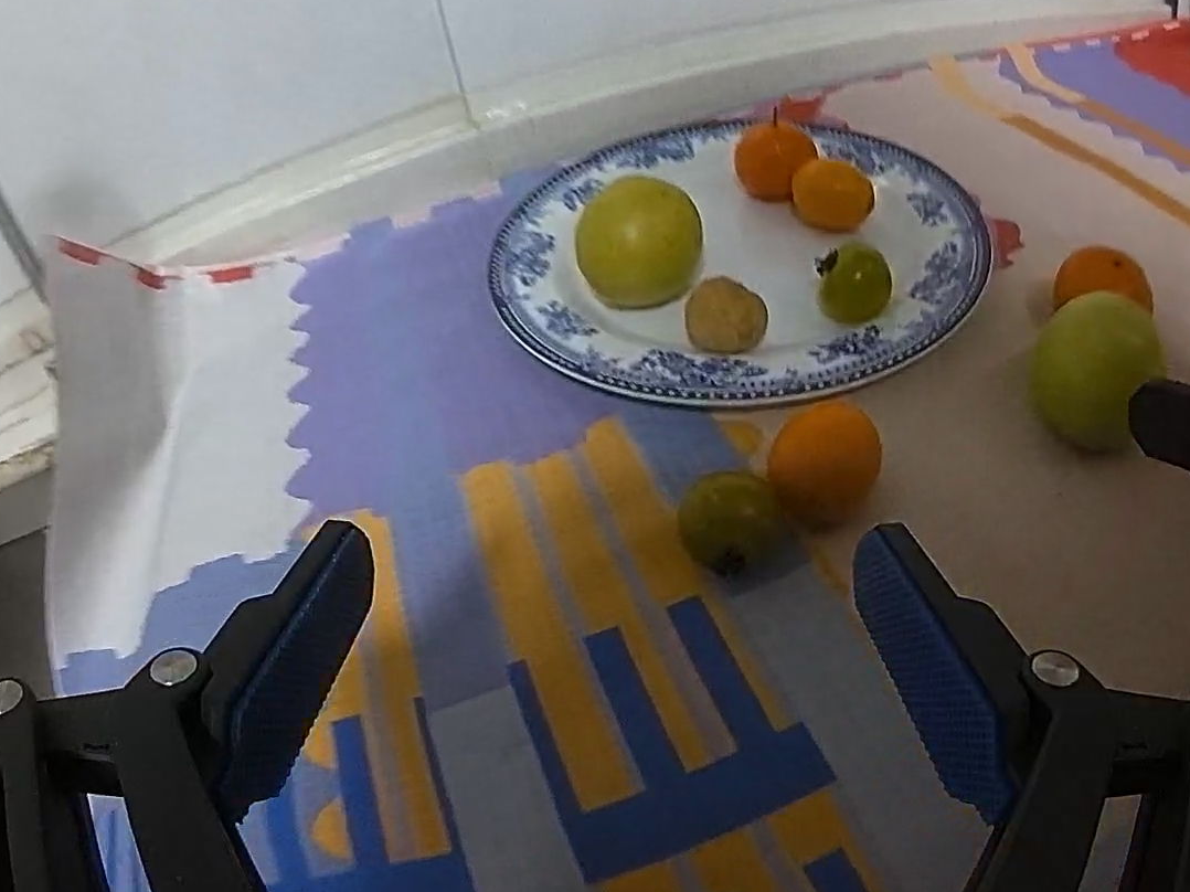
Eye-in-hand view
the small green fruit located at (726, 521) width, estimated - 27 millimetres
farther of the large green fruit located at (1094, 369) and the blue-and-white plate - the blue-and-white plate
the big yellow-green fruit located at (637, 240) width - 49 millimetres
